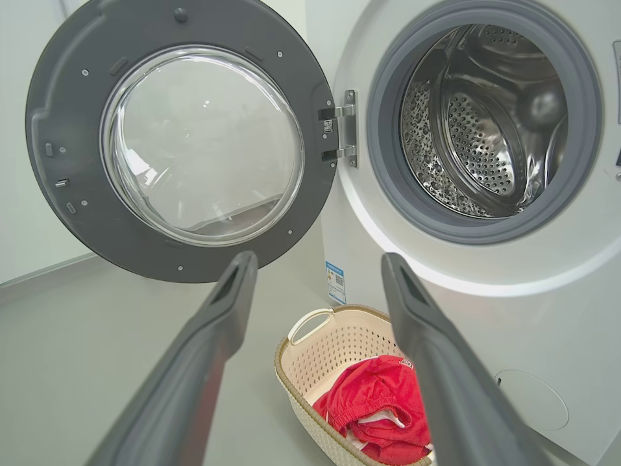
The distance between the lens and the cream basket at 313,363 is 59.1 cm.
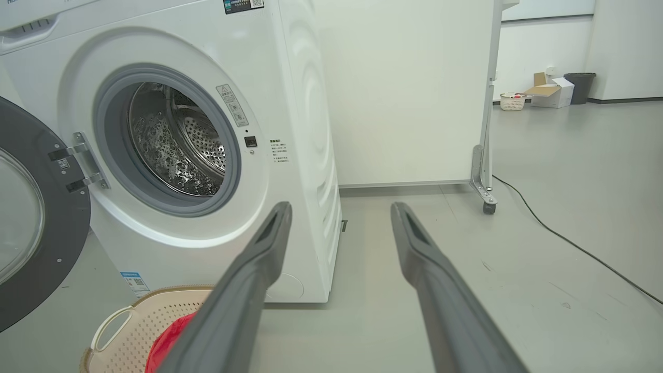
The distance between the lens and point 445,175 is 107.4 cm.
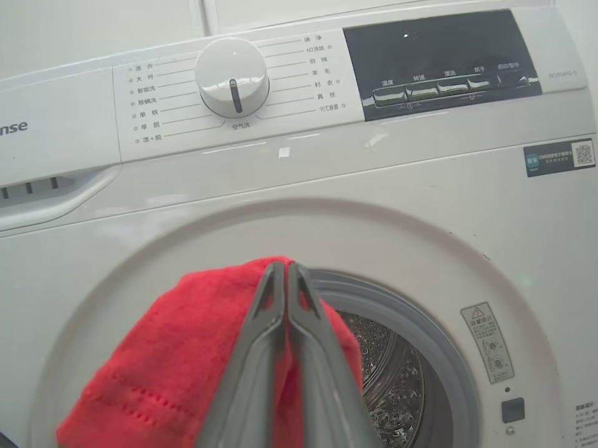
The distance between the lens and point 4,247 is 21.0 cm.
